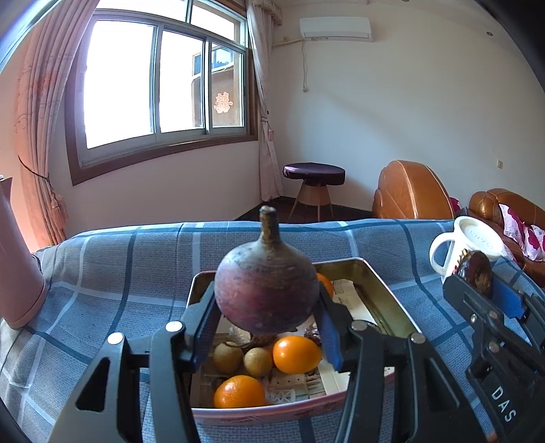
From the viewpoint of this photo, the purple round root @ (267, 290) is 8 cm away.
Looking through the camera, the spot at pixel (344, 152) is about 212 cm away.
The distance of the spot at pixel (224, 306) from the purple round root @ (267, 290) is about 2 cm.
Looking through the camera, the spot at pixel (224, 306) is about 9 cm away.
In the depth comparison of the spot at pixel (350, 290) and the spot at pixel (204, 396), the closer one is the spot at pixel (204, 396).
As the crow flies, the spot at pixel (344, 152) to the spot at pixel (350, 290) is 225 cm.
